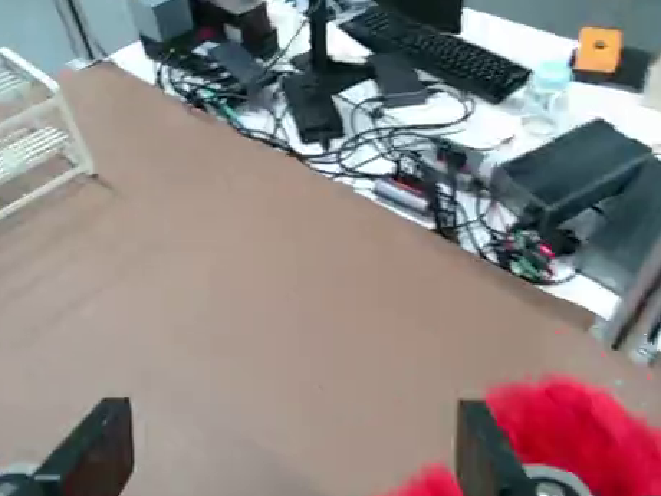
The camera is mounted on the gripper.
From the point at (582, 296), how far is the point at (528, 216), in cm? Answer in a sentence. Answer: The estimated distance from the point at (528, 216) to the point at (582, 296) is 14.3 cm.
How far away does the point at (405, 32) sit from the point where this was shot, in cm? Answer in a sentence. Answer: Measured from the camera, the point at (405, 32) is 122.2 cm away.
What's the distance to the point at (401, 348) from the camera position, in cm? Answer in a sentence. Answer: The point at (401, 348) has a depth from the camera of 71.7 cm.
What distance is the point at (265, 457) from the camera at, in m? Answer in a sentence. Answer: The depth of the point at (265, 457) is 0.628 m.
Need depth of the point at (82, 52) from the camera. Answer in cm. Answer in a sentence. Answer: From the lens, the point at (82, 52) is about 119.9 cm away.
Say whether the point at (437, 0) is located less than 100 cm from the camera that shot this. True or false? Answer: True
